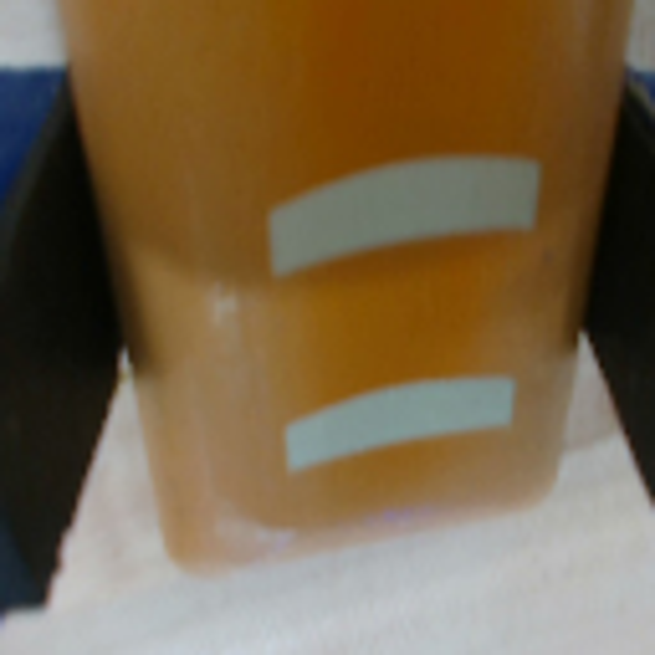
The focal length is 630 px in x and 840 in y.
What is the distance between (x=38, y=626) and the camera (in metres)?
0.116

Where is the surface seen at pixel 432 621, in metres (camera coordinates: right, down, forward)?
(0.021, 0.045, 0.128)

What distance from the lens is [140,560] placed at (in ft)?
0.370

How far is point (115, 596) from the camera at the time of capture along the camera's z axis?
11.5 cm

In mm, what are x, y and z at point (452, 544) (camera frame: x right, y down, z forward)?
(24, 31, 121)

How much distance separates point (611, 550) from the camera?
0.127 metres

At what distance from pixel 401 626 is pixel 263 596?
0.095ft

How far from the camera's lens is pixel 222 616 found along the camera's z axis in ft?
0.394

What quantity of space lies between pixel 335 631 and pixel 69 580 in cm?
5.0

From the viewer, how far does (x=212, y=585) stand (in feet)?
0.386

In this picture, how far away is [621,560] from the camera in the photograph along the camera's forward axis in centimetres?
12.9

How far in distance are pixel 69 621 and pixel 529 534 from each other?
0.284 feet

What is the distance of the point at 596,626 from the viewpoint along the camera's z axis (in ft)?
0.445
